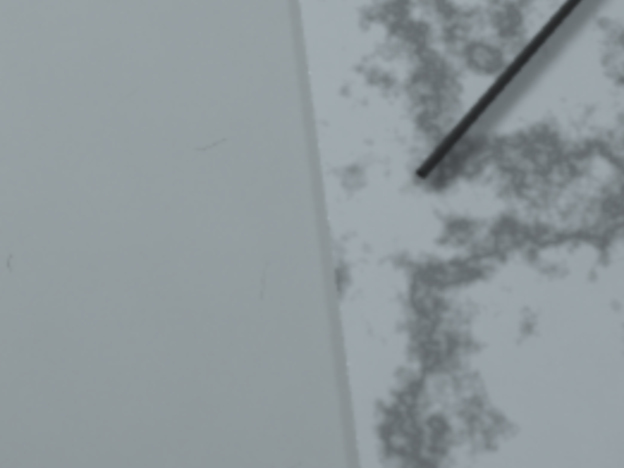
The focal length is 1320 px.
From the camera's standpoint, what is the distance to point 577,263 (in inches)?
12.99

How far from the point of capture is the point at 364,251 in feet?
1.093

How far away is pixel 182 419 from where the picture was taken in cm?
31.8

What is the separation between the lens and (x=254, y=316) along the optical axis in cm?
32.8

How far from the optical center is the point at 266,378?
0.321 metres

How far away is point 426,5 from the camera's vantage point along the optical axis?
0.364 meters
